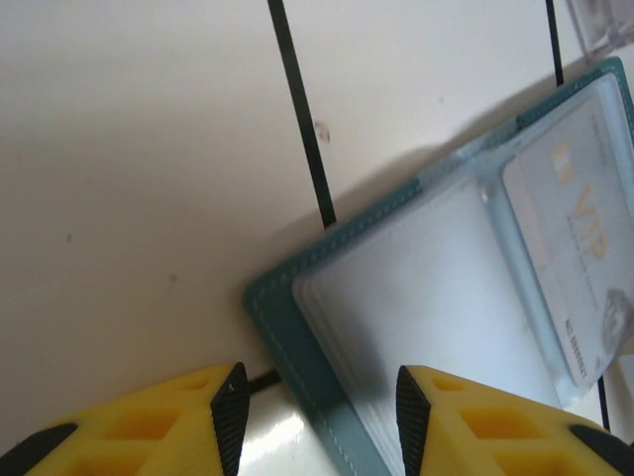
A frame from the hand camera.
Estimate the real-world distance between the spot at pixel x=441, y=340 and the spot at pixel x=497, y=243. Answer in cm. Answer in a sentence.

Taking depth into account, the spot at pixel x=441, y=340 and the spot at pixel x=497, y=243 are 3.5 cm apart.

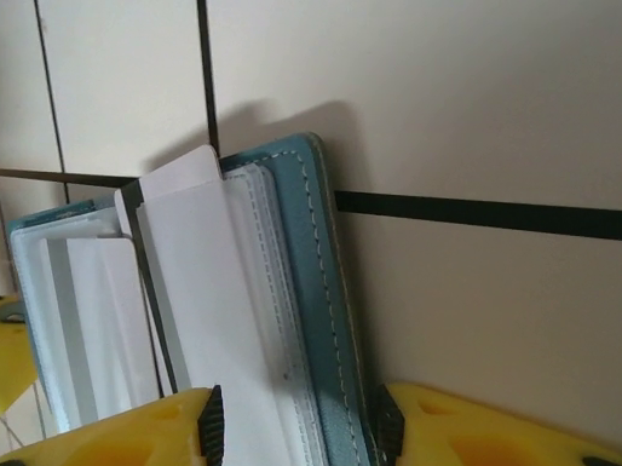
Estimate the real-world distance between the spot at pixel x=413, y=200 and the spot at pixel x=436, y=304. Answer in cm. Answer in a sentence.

Taking depth into account, the spot at pixel x=413, y=200 and the spot at pixel x=436, y=304 are 1.9 cm apart.

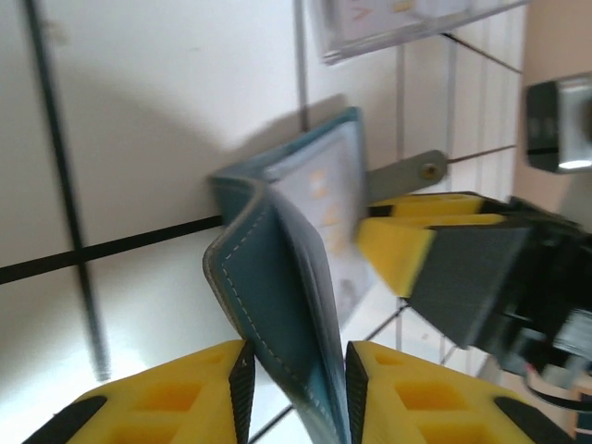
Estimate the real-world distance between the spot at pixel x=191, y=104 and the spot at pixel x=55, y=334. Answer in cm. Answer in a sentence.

Taking depth into account, the spot at pixel x=191, y=104 and the spot at pixel x=55, y=334 are 7.8 cm apart.

